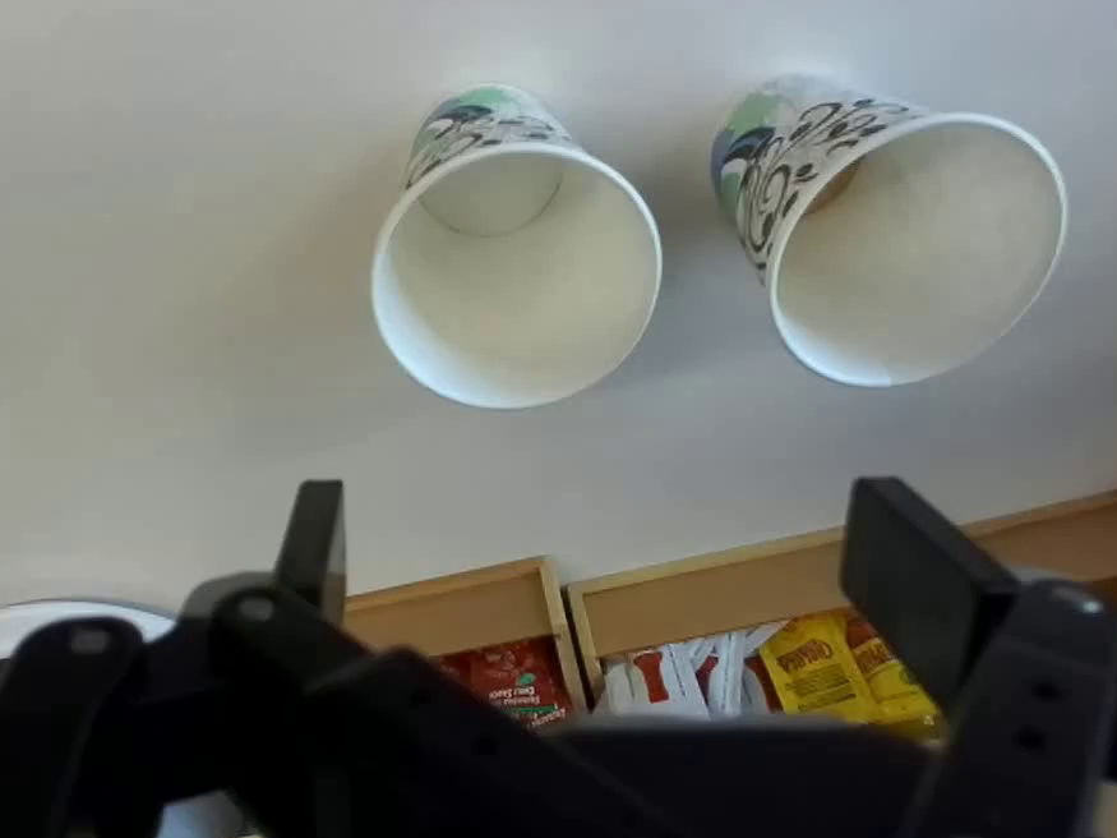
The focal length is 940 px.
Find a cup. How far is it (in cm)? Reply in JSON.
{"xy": [892, 199], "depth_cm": 34.8}
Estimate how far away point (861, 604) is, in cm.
15.6
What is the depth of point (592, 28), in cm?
34.9
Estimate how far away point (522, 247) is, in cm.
37.4
